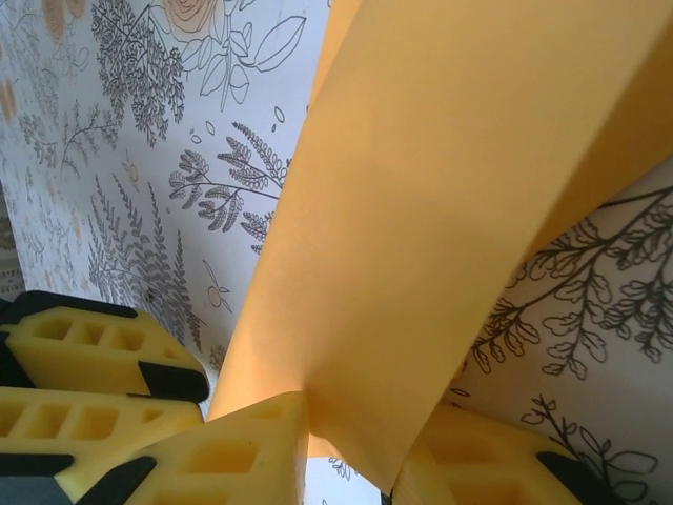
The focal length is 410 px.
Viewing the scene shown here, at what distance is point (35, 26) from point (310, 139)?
26.7 centimetres

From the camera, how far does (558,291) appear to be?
63 mm

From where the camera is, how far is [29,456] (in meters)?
0.102

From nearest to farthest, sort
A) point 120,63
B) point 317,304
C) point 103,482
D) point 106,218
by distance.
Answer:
1. point 103,482
2. point 317,304
3. point 120,63
4. point 106,218

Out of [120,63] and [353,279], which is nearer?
[353,279]

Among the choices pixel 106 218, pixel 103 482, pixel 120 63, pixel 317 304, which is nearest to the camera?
pixel 103 482

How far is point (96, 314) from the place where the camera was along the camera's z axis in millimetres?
148

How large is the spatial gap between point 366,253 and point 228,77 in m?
0.073

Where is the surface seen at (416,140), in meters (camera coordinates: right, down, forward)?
(0.011, -0.016, 0.059)

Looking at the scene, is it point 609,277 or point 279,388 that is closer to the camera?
point 609,277

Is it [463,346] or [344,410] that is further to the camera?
[344,410]

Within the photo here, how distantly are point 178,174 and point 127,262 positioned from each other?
0.085m

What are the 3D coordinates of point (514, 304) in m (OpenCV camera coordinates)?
(0.029, 0.009, 0.068)

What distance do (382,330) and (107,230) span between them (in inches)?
8.00

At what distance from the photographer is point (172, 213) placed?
15.7cm

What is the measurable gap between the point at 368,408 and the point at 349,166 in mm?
44

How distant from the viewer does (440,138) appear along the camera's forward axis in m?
0.057

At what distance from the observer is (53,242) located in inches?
13.38

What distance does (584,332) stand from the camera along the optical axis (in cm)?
6.1

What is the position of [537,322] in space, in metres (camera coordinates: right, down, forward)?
(0.032, 0.011, 0.066)

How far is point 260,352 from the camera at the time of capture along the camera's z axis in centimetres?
10.1

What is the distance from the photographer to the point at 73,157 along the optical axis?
241 millimetres

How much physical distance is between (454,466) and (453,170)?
0.144 feet
